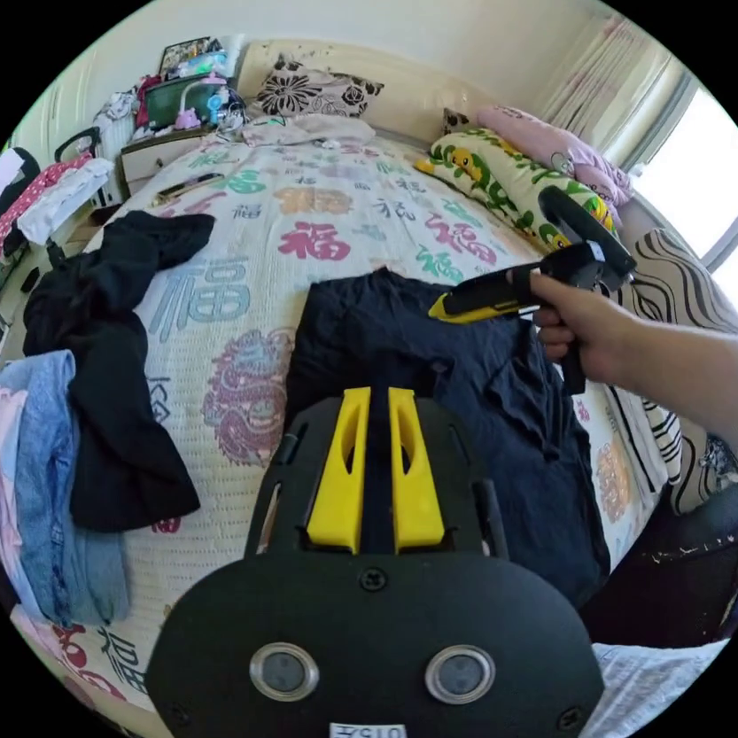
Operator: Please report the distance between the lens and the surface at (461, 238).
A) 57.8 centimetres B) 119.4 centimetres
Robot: A)
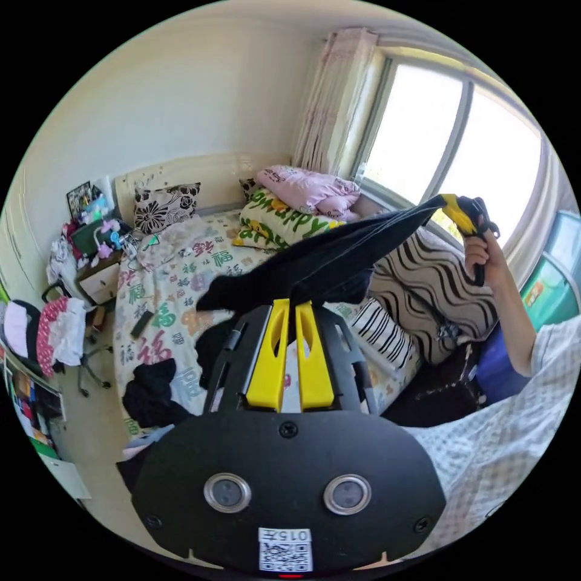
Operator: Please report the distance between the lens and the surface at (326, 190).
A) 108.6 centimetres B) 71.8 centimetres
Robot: A)
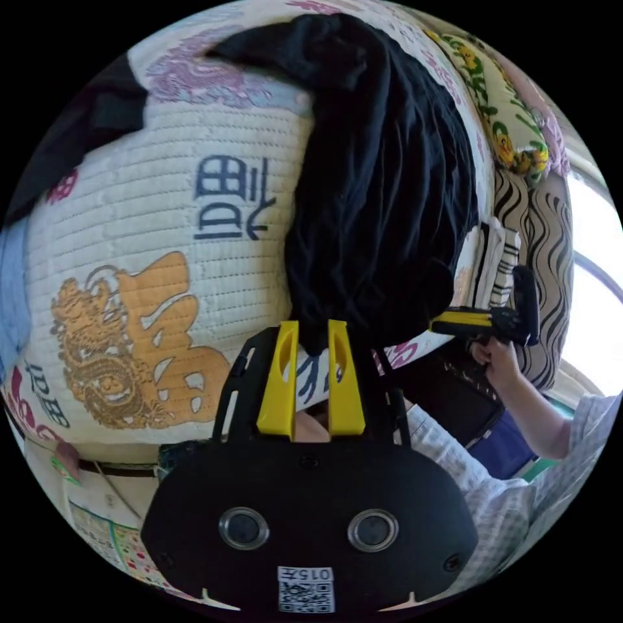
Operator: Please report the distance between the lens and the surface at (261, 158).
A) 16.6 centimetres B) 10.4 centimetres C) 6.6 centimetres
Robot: B)
